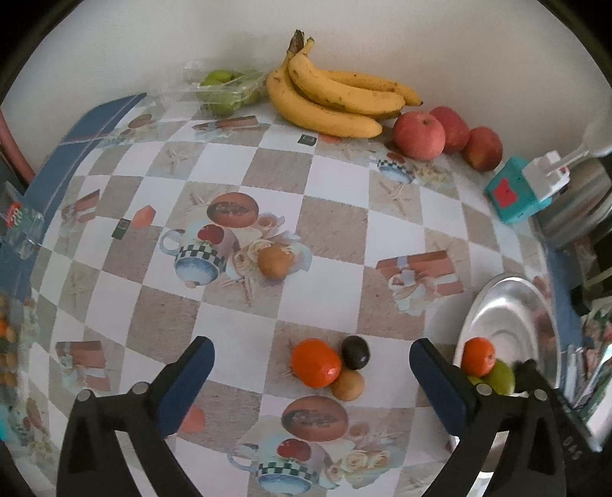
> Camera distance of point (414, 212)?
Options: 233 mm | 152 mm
233 mm
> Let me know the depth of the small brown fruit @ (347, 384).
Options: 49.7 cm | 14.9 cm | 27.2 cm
14.9 cm
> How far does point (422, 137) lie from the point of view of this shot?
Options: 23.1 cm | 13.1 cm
23.1 cm
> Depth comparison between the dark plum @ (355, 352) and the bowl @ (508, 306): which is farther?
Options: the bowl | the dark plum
the bowl
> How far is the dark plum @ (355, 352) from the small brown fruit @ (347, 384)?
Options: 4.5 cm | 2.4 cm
2.4 cm
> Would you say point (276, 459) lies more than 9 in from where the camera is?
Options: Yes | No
No
